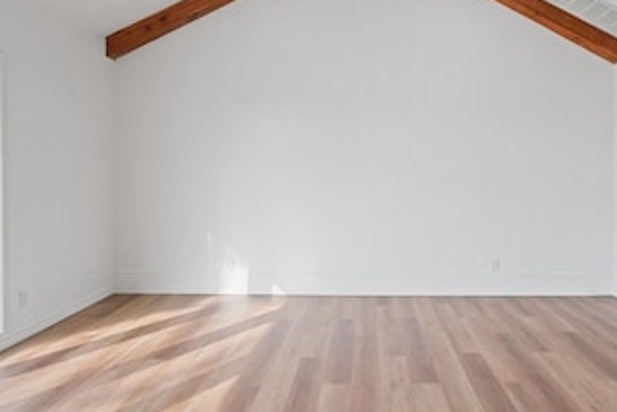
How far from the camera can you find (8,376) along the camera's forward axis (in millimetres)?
3534

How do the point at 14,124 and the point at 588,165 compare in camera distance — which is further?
the point at 588,165

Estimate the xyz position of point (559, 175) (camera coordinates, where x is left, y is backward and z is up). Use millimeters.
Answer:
(-2555, -4978, 318)

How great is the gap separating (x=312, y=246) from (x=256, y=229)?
59cm

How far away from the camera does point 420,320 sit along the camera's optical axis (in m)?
4.39

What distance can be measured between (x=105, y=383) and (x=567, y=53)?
4.86 m

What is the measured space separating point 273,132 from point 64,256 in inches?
84.4

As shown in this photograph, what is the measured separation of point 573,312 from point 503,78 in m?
2.35

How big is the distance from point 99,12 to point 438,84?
3167 mm

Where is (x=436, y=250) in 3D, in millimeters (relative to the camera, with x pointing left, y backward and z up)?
(-1321, -5192, -440)

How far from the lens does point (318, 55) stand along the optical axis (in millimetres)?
5304

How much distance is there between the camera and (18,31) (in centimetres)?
417

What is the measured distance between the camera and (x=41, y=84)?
14.6 ft

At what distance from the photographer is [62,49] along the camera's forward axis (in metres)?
4.73

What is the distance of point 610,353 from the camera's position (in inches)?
134

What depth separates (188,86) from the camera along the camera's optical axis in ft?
18.0

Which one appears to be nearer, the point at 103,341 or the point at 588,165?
the point at 103,341

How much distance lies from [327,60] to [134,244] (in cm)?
271

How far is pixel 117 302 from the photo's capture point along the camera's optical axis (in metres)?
5.29

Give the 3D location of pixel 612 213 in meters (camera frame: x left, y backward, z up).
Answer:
(-3.08, -4.93, -0.07)

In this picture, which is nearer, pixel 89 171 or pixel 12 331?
pixel 12 331
